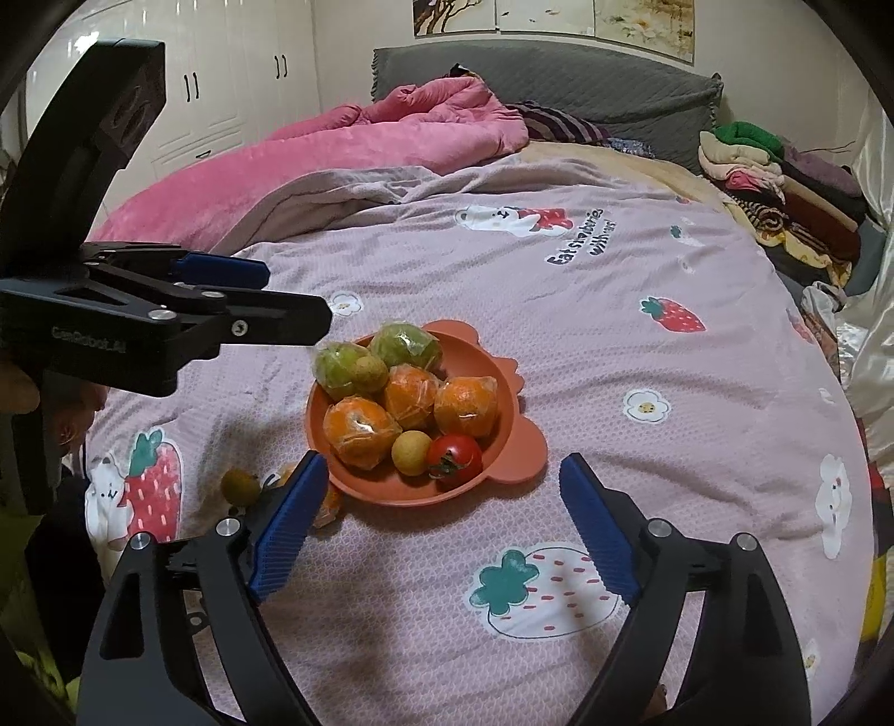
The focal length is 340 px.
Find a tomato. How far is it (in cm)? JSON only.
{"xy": [454, 454], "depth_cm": 17.3}
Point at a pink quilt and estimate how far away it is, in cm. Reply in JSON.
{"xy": [448, 124], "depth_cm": 68.4}
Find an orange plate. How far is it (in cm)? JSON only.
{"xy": [513, 452], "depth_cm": 17.8}
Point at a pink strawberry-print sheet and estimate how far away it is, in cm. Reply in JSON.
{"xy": [721, 422], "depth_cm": 18.7}
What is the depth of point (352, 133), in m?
0.52
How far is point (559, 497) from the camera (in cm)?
17.0
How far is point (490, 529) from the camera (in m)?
0.16
